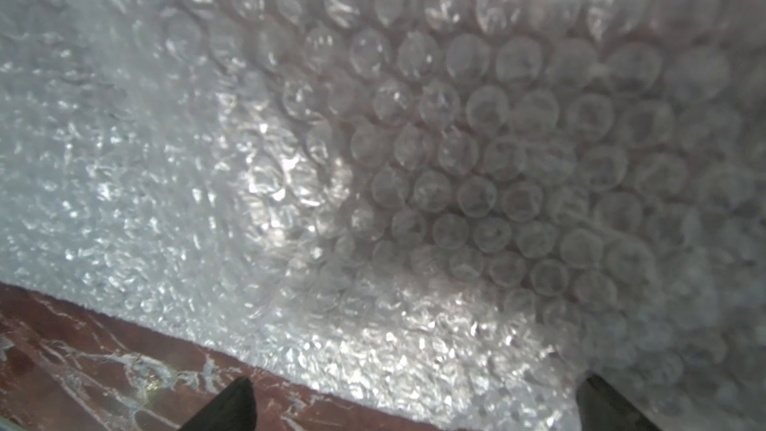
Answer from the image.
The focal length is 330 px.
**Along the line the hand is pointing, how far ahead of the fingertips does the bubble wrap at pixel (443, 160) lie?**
1.7 centimeters

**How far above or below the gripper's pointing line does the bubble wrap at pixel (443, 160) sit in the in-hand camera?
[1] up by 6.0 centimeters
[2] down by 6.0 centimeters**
1

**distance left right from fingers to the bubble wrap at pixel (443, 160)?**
Right by 0.7 centimeters

